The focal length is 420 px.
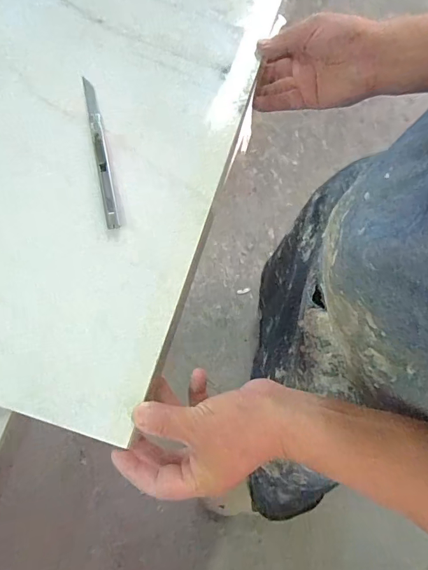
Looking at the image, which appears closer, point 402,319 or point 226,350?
point 402,319

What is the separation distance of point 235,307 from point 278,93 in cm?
87.6

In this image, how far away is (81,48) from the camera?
1.446 feet

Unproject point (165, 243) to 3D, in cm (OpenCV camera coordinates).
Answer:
(-4.6, -3.8, 39.2)

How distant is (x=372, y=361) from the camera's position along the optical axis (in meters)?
0.365

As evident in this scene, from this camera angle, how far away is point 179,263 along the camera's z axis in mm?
388

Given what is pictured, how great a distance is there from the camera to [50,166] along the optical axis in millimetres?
405

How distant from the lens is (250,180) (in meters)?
1.409

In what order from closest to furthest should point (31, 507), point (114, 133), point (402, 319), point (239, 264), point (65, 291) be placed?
point (402, 319) < point (65, 291) < point (114, 133) < point (31, 507) < point (239, 264)

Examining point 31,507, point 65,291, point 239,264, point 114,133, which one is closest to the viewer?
point 65,291

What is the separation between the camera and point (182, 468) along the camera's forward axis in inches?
13.45

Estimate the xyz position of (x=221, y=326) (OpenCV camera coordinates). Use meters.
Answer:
(0.024, 0.127, 1.275)

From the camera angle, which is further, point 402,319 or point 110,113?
point 110,113

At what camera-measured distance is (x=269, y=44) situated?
0.426 m

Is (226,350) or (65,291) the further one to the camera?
(226,350)

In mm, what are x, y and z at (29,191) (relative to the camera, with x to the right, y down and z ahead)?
(-175, -89, 396)

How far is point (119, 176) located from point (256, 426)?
0.259 m

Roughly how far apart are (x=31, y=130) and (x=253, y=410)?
0.341 meters

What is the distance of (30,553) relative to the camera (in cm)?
105.4

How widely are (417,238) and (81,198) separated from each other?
29.8 centimetres

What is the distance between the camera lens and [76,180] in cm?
40.1

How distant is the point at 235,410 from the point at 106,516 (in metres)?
1.019

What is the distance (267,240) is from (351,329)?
3.306ft
